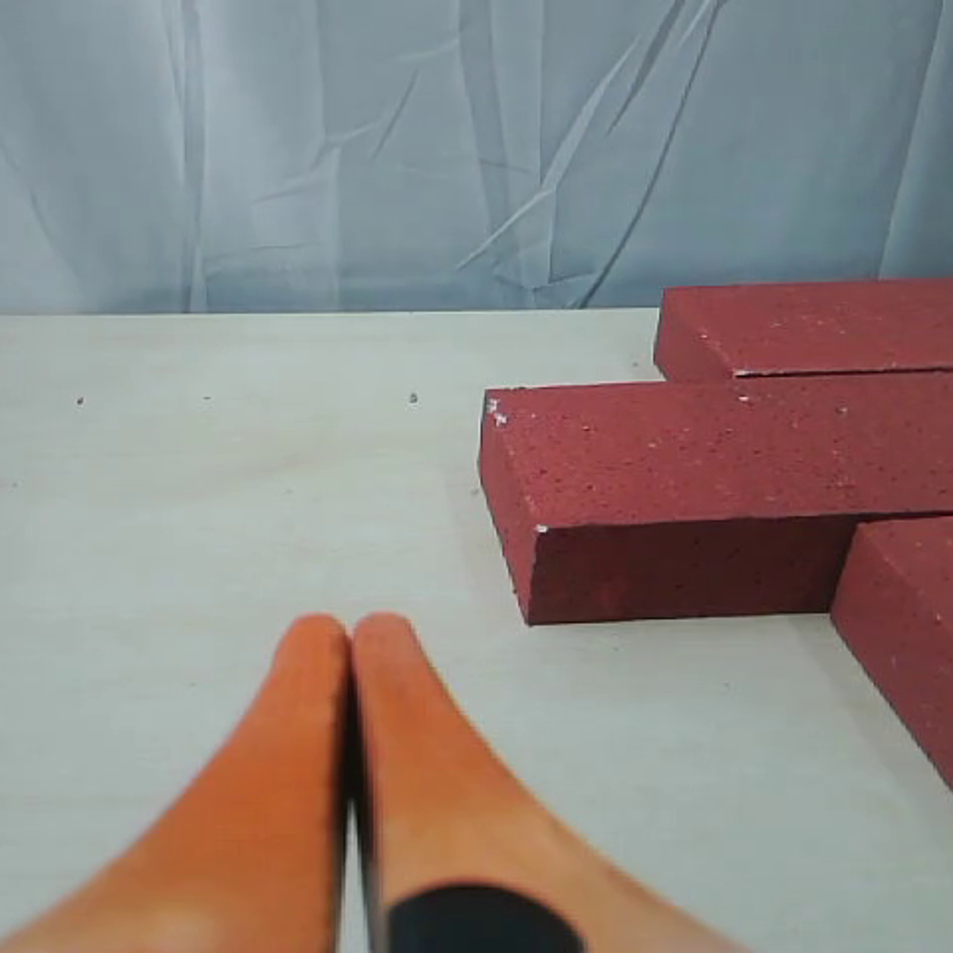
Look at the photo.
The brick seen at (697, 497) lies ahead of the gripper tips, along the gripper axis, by 26.2 cm.
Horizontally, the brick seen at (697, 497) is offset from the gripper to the right.
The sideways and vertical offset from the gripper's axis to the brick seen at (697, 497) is 14.4 cm right and 9.2 cm down.
